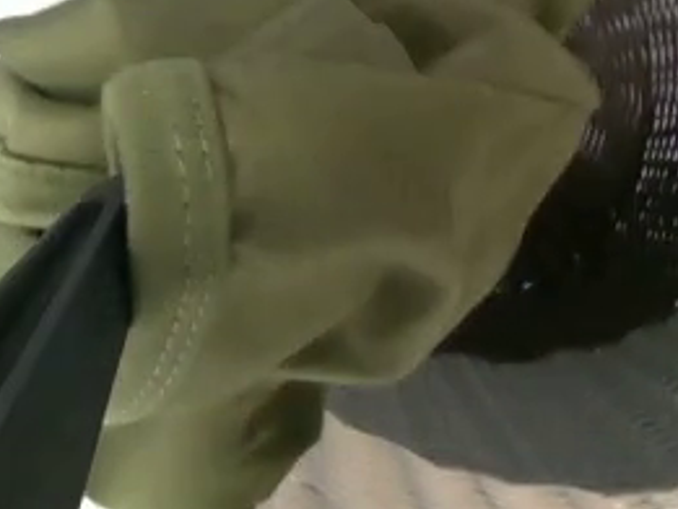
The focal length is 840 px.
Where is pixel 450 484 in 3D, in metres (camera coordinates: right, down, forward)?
(0.043, 0.086, 0.317)

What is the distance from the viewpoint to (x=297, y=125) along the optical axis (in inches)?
4.96

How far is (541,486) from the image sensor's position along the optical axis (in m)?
0.34

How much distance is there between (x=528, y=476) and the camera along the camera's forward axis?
34.6 centimetres

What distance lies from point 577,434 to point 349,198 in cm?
30.5

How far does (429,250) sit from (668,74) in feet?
1.81

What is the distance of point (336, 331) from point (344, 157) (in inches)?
1.37

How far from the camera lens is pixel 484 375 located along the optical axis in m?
0.47

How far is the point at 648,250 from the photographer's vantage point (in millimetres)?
580

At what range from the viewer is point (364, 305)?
0.484ft

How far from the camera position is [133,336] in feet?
0.46

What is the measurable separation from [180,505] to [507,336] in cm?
39.7

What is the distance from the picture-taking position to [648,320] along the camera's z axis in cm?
51.8

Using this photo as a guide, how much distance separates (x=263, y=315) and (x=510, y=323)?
1.470ft

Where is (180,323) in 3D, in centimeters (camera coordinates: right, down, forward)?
(-2.5, 1.1, 13.6)

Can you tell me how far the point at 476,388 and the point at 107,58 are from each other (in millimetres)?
339

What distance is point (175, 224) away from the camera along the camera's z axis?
0.413 ft

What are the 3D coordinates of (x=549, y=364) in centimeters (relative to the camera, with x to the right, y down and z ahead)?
(12.6, 6.5, 49.4)

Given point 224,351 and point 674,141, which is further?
point 674,141
